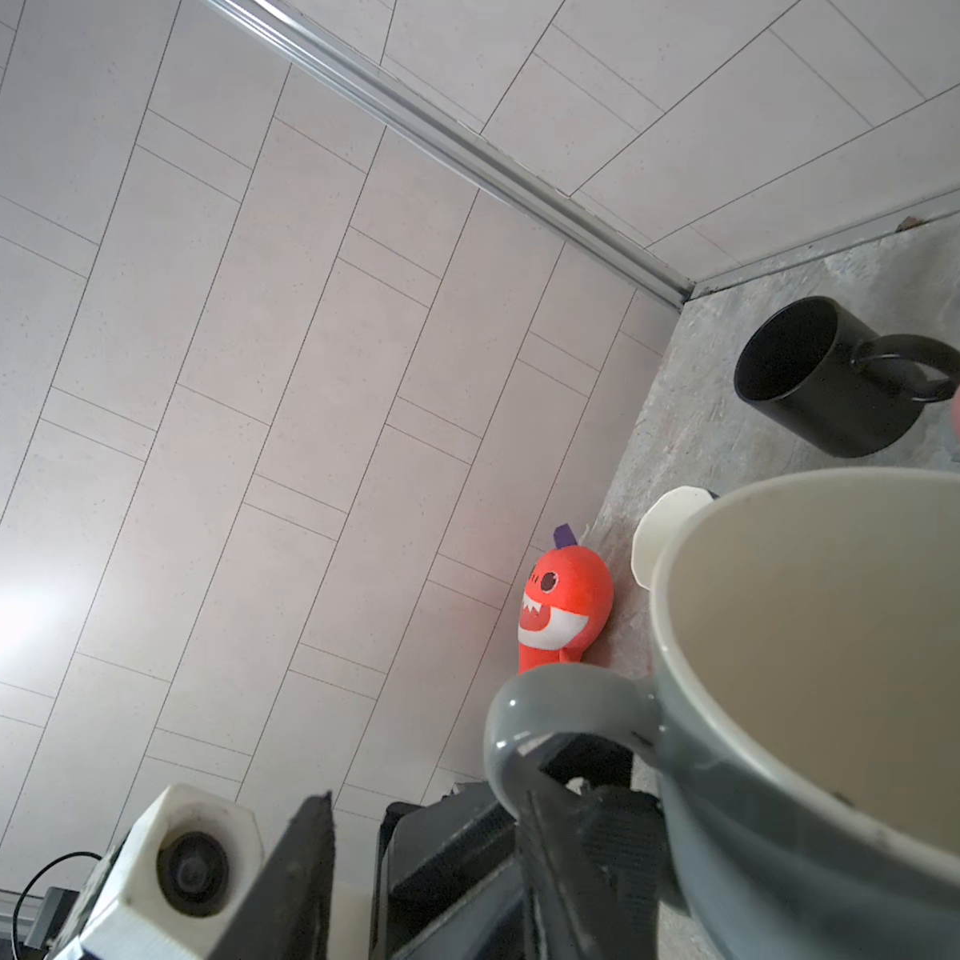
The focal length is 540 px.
Relative to the jaws, the side-to-side position of the black mug is 11.3 inches to the right.
To point straight at the handle at pixel (913,348), the robot's hand shifts in its camera picture up.
To line the gripper up with the handle at pixel (913,348), it needs to move 12.0 inches to the right.
